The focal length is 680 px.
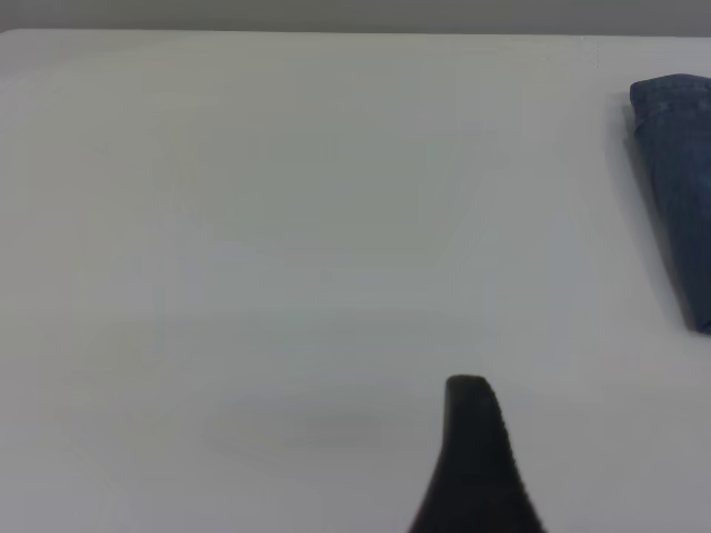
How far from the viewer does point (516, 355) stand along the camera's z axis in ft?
1.602

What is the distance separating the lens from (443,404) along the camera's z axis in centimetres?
46.6

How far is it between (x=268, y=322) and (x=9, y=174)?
268 millimetres

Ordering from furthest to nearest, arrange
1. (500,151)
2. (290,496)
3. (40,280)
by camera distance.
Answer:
(500,151)
(40,280)
(290,496)

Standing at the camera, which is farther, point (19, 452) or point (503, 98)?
point (503, 98)

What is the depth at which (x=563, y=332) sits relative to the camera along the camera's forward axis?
0.500m

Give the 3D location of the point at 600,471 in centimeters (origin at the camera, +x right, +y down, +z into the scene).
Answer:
(15.3, 12.8, 44.2)

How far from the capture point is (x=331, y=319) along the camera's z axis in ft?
1.657

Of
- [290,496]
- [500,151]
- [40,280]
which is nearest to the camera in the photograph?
[290,496]

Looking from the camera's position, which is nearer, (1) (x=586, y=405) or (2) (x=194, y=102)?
(1) (x=586, y=405)

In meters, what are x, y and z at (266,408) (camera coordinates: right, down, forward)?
(-0.066, 0.092, 0.463)

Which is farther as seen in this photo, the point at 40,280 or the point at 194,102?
the point at 194,102

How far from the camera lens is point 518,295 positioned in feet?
1.700

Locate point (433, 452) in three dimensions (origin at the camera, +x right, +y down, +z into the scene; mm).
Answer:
(46, 118, 447)

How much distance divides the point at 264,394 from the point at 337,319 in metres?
0.078

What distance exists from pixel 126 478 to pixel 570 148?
45.0cm

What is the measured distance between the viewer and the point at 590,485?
0.437 meters

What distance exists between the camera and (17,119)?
2.024ft

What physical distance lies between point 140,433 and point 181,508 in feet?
0.193

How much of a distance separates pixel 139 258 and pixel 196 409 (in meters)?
0.140

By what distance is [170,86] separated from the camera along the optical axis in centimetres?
64.9

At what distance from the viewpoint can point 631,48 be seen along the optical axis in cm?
70.2

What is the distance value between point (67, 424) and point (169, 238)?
16.3 centimetres
